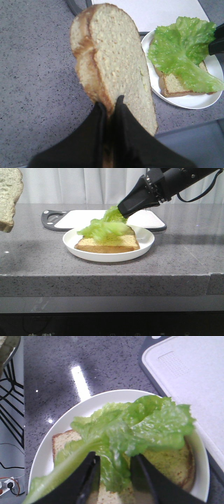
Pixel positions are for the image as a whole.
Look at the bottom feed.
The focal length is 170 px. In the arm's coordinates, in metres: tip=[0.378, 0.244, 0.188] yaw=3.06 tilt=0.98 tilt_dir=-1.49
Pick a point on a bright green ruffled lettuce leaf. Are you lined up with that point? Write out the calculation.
Bright green ruffled lettuce leaf: pixel (140, 427)
Going straight down, the gripper lands at: (115, 463)
Gap right in the picture ≈ 0.019 m
Gap up in the picture ≈ 0.025 m
Picture right, in the arm's axes = (cos(yaw), sin(yaw)) = (cos(3.06), sin(3.06)) = (-0.997, 0.082)
Picture up, in the arm's axes = (-sin(yaw), cos(yaw)) = (-0.082, -0.997)
Move = gap right · picture right + gap up · picture up = 0.019 · (-0.997, 0.082) + 0.025 · (-0.082, -0.997) = (-0.021, -0.023) m
Target = tip + move = (0.378, 0.244) + (-0.021, -0.023) = (0.357, 0.221) m
Length of the move = √((-0.021)² + (-0.023)²) = 0.031 m
Lined up (within 0.02 m)? 0.031 ≥ 0.02, so no
